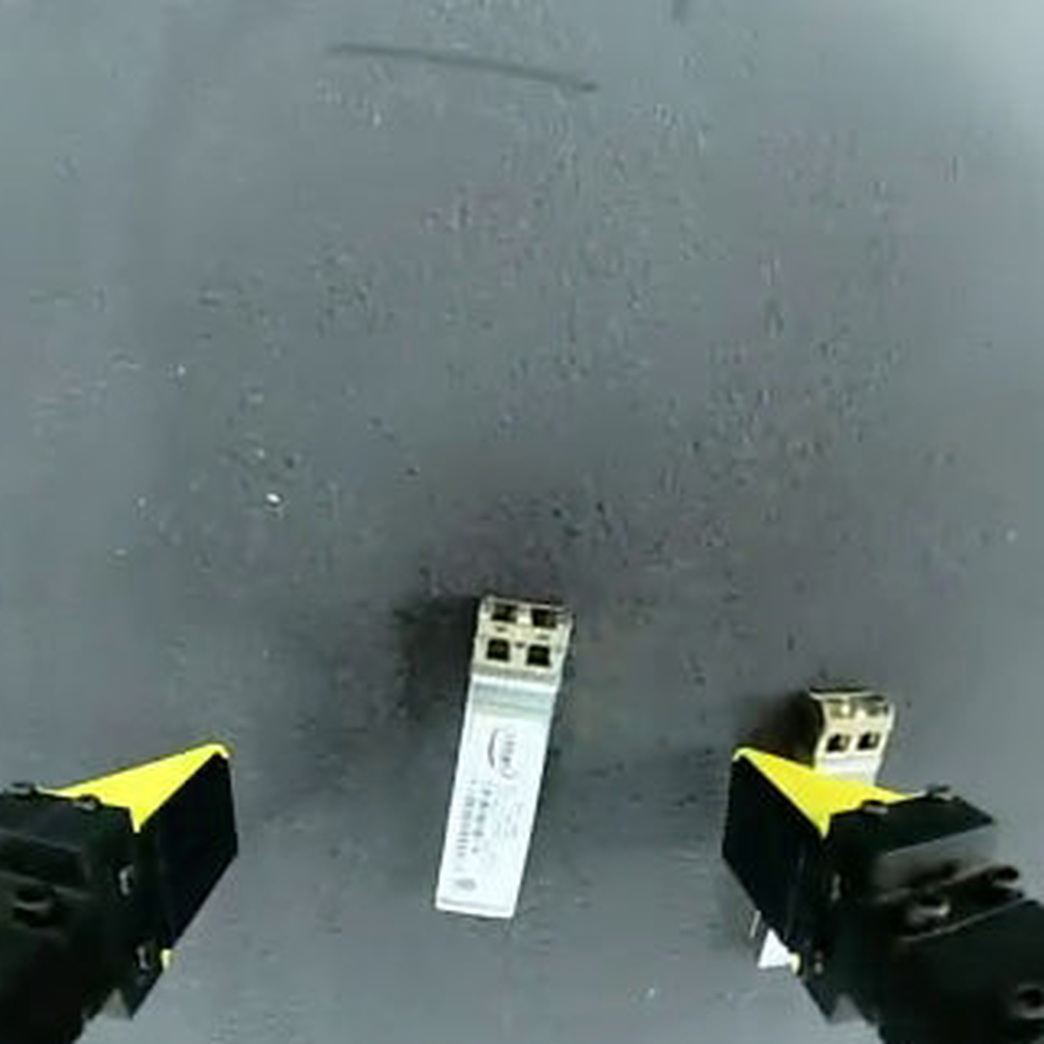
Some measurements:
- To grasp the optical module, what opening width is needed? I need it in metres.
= 0.014
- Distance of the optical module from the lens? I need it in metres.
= 0.105
